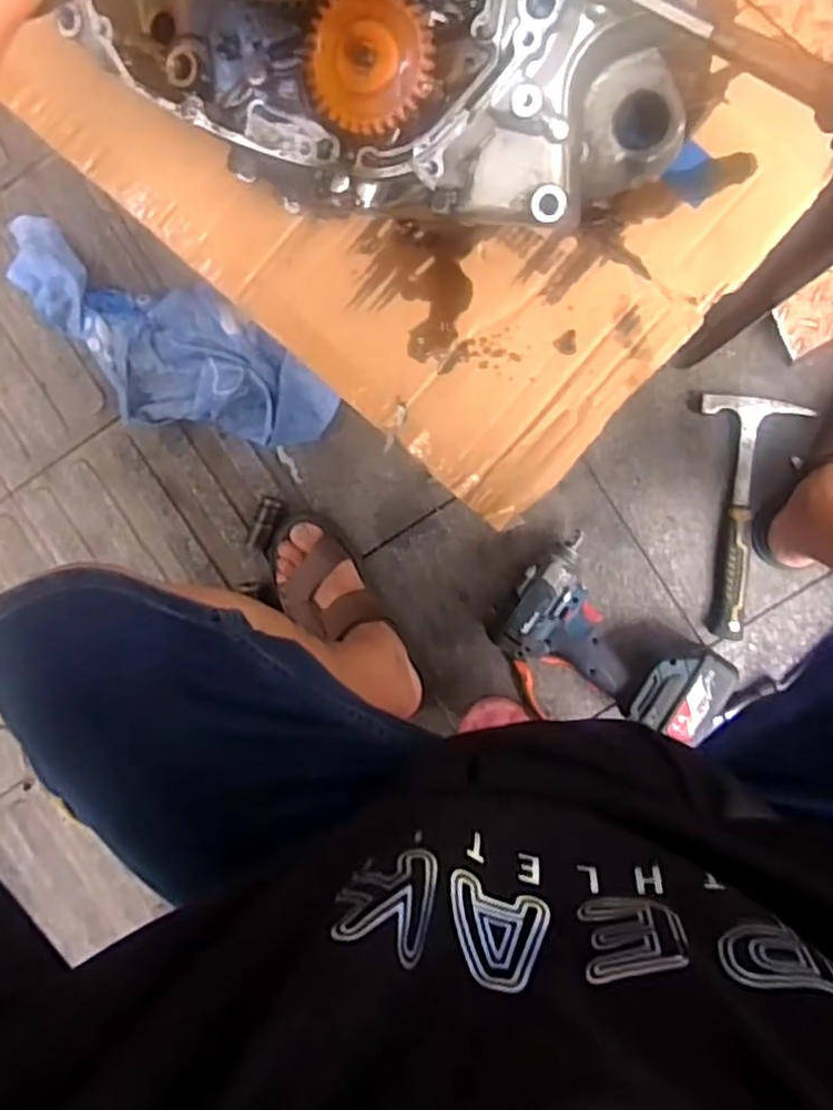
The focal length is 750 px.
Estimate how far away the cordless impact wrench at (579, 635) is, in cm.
83.6
